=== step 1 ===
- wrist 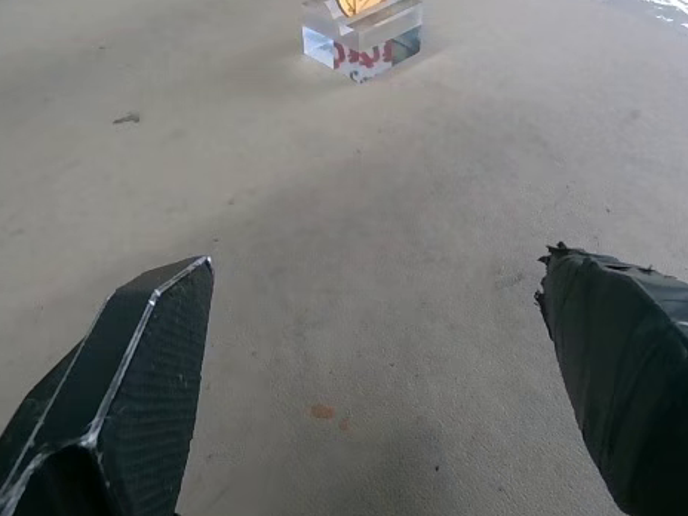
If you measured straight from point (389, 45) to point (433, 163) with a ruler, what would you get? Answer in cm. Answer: Roughly 5.6 centimeters
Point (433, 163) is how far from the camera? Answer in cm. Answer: Roughly 17.2 centimeters
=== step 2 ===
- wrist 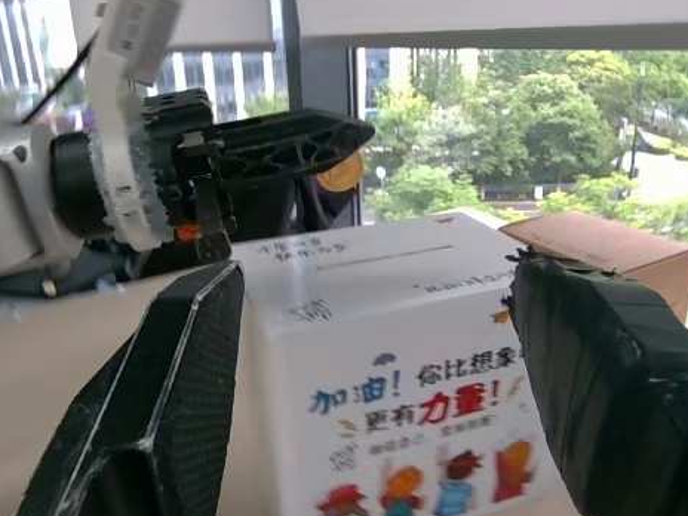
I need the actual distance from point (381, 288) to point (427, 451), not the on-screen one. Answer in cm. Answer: Roughly 8.0 centimeters
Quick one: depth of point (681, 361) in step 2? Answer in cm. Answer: Roughly 6.7 centimeters
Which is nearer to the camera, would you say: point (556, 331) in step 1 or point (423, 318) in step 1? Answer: Point (556, 331) in step 1
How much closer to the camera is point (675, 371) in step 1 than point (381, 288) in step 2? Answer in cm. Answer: 20.7 centimeters
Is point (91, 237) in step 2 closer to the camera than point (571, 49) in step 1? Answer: No
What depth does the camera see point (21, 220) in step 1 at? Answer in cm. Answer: Roughly 15.5 centimeters
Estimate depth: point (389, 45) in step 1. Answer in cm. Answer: Roughly 20.1 centimeters
